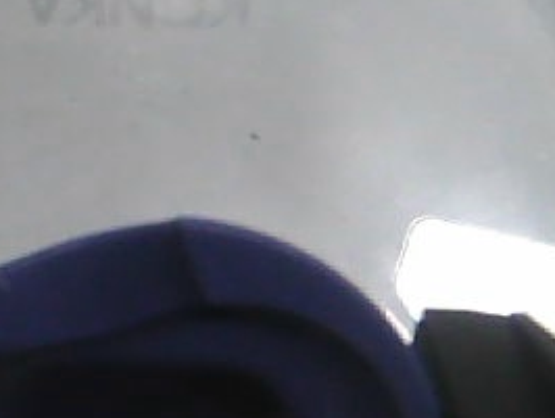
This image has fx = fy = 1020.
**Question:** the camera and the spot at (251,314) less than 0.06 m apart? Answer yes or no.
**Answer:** No

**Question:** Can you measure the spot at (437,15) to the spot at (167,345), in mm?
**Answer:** Estimated: 83 mm.

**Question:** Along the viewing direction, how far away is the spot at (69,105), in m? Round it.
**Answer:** Somewhere near 0.16 m.

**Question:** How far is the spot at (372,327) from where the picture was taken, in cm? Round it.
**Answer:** Depth: 10 cm.

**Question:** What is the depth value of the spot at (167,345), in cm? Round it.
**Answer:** I'd estimate 10 cm.

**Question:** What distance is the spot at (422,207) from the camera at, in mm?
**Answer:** Estimated at 168 mm.

